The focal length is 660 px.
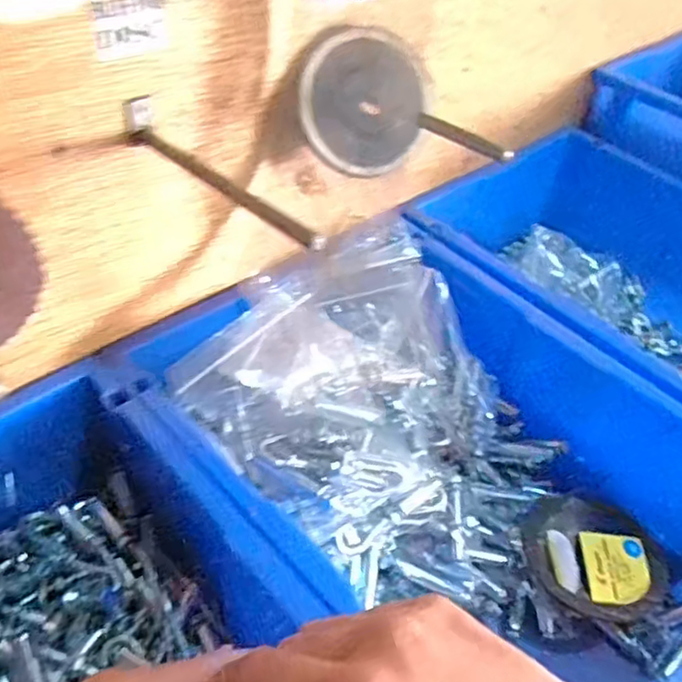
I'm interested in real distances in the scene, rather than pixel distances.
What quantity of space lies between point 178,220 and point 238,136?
0.069 meters

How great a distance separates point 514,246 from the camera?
76.9 cm

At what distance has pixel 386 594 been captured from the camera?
0.486 m

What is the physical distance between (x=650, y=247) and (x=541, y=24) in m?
0.284

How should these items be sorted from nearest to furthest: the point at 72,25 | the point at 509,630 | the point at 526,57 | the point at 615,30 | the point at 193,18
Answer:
the point at 72,25 < the point at 193,18 < the point at 509,630 < the point at 526,57 < the point at 615,30

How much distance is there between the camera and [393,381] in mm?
489

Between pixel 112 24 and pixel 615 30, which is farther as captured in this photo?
pixel 615 30

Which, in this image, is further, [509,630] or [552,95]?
[552,95]

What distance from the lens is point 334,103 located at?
0.436m

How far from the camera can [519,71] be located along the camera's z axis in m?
0.624

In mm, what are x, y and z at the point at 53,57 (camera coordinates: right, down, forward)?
(-143, -141, 328)

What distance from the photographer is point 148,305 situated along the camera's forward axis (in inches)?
18.53

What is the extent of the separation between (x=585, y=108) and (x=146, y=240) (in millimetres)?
535

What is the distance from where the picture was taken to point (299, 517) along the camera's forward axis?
0.427 meters

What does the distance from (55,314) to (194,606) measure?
20.9cm

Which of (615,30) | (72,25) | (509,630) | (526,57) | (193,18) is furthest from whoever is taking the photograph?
(615,30)

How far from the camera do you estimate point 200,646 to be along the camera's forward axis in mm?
417

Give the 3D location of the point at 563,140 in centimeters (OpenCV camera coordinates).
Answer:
(25.3, -22.8, 74.8)

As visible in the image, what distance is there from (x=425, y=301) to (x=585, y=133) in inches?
14.01

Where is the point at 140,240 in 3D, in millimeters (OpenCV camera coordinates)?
(-134, -67, 440)

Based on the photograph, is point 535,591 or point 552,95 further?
point 552,95

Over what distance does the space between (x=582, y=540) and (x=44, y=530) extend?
1.305ft

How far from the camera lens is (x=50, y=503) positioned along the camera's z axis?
1.551ft
